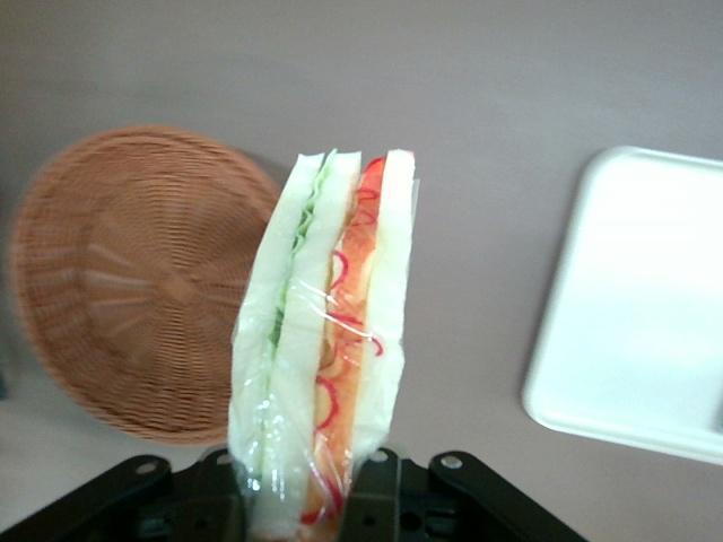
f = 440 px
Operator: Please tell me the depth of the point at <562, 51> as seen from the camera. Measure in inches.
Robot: 13.9
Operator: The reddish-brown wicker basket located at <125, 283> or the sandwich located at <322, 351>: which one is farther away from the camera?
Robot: reddish-brown wicker basket
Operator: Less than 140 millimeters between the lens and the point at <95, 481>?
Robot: Yes.
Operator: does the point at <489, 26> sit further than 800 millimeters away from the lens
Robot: No.
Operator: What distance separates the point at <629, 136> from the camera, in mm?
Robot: 361
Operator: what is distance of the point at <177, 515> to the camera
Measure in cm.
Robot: 8.6
